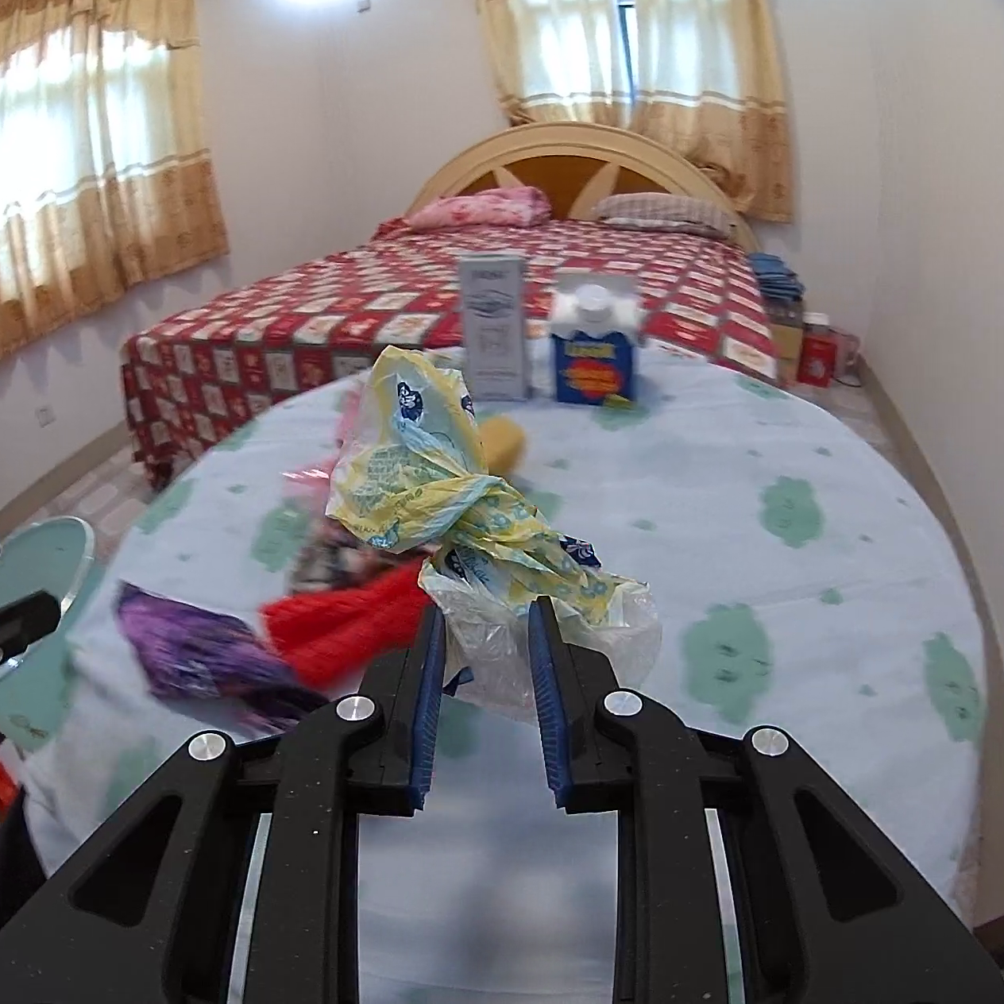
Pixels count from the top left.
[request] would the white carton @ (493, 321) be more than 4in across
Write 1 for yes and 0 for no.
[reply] 0
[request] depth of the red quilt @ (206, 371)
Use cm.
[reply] 99.6
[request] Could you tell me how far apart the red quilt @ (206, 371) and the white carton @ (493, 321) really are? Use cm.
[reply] 89.3
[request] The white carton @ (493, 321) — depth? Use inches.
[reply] 15.8
